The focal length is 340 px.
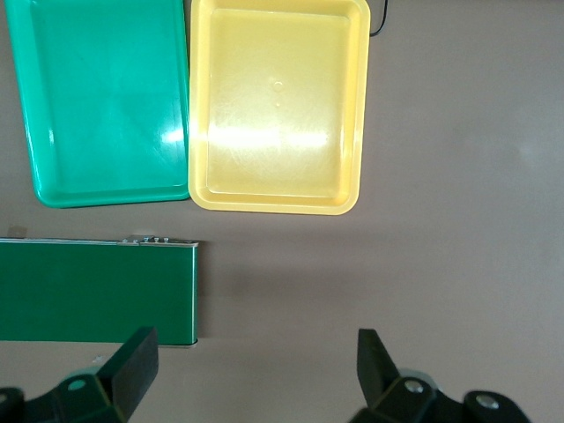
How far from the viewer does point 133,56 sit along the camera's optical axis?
0.525 meters

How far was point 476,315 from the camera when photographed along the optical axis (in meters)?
0.591

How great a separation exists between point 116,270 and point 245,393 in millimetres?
308

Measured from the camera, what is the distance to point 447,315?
590 mm

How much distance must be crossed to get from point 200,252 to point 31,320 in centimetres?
26.0

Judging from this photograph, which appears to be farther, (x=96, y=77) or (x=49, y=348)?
(x=49, y=348)

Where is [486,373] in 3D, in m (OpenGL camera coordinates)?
(0.363, -0.287, -0.605)

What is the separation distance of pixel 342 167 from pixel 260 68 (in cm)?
20.3

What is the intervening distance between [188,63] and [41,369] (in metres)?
0.566

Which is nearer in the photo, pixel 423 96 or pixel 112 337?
pixel 112 337

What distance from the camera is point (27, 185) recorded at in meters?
0.543

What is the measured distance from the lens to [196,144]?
0.519 metres

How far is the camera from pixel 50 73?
524 mm

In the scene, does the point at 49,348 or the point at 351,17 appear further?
the point at 49,348

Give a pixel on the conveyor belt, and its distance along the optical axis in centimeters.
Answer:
[97,291], 49.6 centimeters

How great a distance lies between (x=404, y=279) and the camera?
58.0 centimetres

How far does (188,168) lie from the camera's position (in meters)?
0.546

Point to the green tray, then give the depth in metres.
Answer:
(106, 189), 0.546 metres

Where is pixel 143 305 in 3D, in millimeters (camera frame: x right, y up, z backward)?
(-209, -137, -501)
